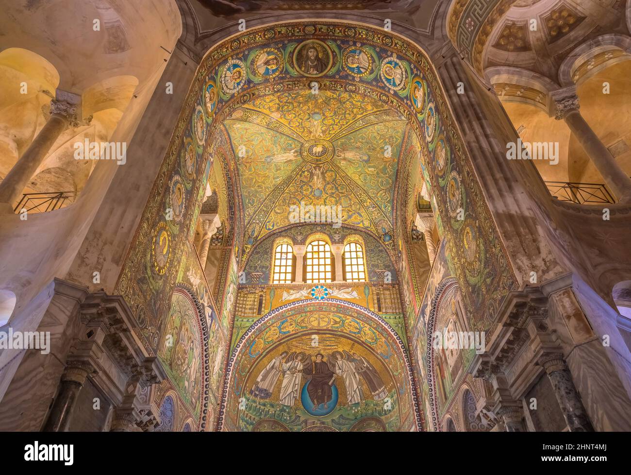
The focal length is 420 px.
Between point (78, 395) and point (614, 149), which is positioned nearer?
point (78, 395)

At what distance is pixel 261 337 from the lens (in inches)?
545

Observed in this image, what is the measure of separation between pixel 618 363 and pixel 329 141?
1045cm

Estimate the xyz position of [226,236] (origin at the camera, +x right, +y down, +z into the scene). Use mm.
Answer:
(-2988, -25, 14273)

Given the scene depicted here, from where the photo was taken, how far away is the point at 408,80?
930cm

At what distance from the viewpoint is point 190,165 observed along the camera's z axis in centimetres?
786

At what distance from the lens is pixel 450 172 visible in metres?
7.63

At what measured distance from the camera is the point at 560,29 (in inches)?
377

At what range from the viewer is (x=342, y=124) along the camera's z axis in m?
12.8

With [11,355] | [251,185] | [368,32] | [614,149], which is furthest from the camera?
[251,185]

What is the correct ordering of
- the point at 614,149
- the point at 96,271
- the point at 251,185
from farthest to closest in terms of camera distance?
the point at 251,185, the point at 614,149, the point at 96,271

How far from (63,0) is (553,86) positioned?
1092 centimetres

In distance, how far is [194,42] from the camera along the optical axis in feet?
28.1

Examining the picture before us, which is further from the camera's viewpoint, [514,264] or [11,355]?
[514,264]

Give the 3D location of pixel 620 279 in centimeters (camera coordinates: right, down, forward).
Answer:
(441, 60, 612)

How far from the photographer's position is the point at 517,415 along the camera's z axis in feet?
17.6

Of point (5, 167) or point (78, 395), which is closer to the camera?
point (78, 395)

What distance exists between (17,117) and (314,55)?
774 centimetres

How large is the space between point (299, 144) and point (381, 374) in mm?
8094

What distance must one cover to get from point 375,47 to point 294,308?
8.18 metres

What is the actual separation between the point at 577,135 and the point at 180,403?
34.0ft

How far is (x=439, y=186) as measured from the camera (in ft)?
26.8

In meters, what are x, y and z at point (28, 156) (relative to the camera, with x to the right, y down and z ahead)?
(-5.41, -1.53, 7.97)
